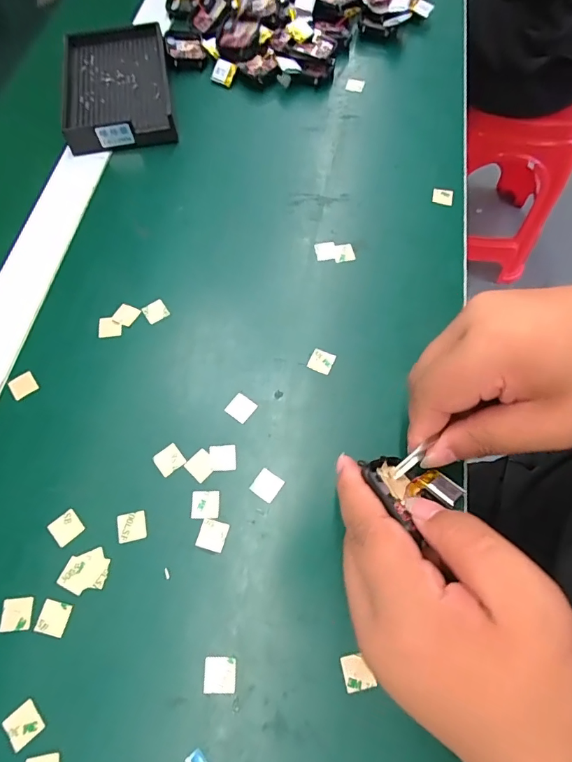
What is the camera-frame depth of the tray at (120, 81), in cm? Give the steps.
Opposite edges: (121, 27), (121, 150)
Physical size across the line of sight ≈ 11.0 cm
Size in the image = 150 − 27 = 123 px
Focal length ≈ 430 px
Distance from the camera = focal length × physical size ÷ size in the image = 430 × 11.0 ÷ 123 = 38.5 cm
